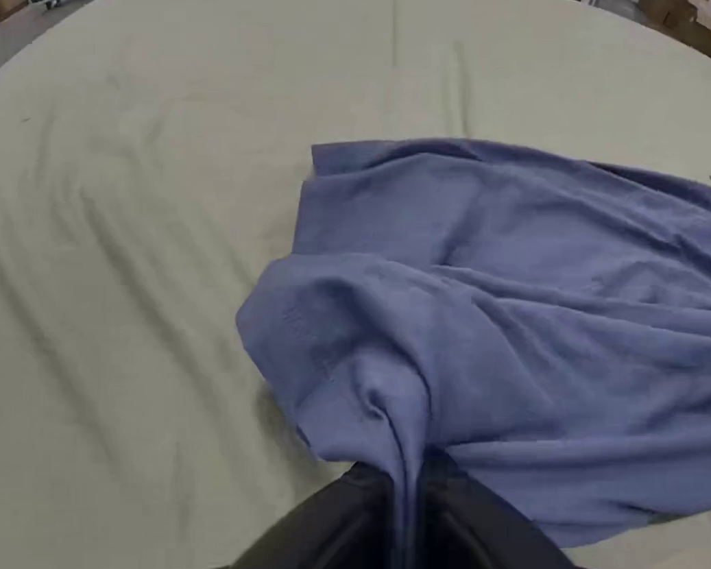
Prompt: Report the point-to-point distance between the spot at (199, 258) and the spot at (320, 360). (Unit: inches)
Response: 5.2

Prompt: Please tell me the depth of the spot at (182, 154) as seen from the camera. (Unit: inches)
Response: 12.2

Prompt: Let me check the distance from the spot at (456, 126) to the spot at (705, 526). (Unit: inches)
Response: 14.6

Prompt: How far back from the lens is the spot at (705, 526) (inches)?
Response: 5.3

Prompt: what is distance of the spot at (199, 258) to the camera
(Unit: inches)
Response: 9.7

